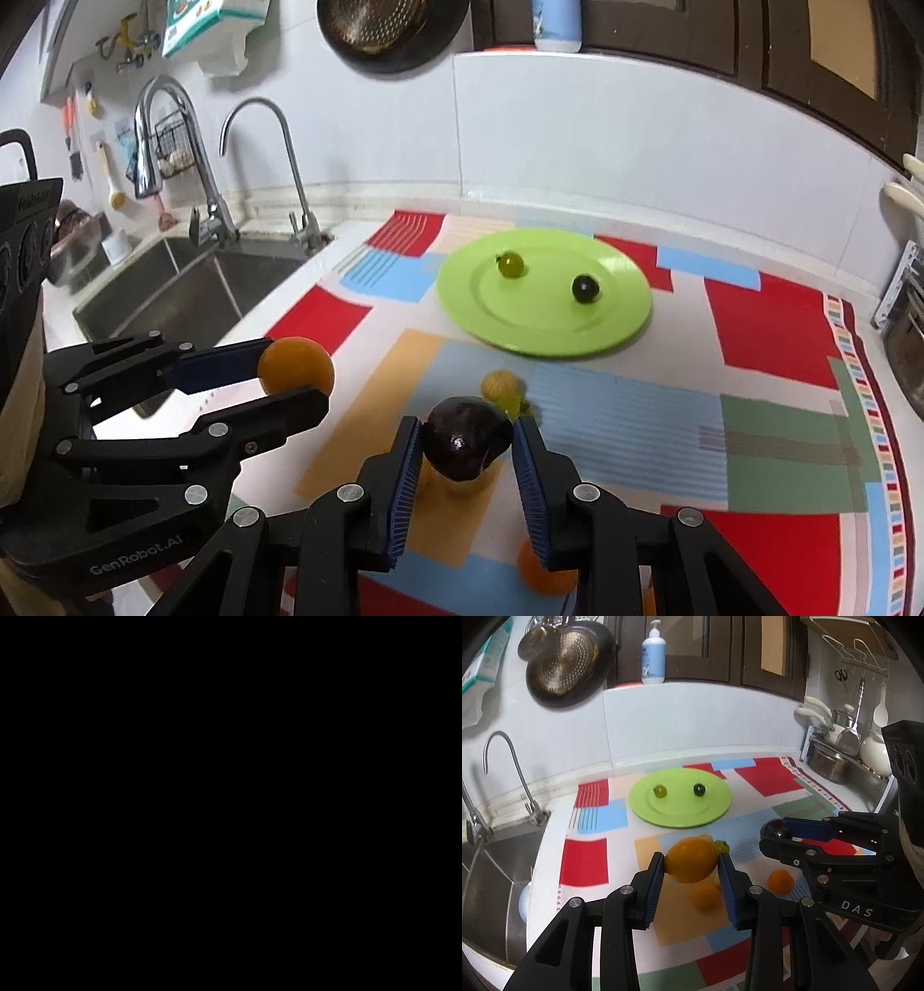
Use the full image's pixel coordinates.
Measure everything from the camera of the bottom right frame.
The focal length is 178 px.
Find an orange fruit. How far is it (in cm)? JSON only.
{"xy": [692, 860], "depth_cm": 11.0}
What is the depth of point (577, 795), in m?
0.369
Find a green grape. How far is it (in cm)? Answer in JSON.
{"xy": [660, 791], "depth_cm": 36.9}
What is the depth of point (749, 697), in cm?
42.6
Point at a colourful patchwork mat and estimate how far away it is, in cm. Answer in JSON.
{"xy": [765, 783], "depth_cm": 45.3}
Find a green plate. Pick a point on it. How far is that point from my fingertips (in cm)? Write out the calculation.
Where the fingertips would meet: pixel (690, 858), depth ≈ 13.1 cm
Green plate: pixel (710, 812), depth ≈ 33.2 cm
Ahead = object depth − fingertip depth = 33.2 − 13.1 = 20.1 cm
Right of the fingertips ≈ 3.8 cm
Down from the fingertips ≈ -3.3 cm
Distance = √(ahead² + right² + down²) = √(20.1² + 3.8² + (-3.3)²) = 20.7 cm
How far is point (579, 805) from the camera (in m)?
0.347
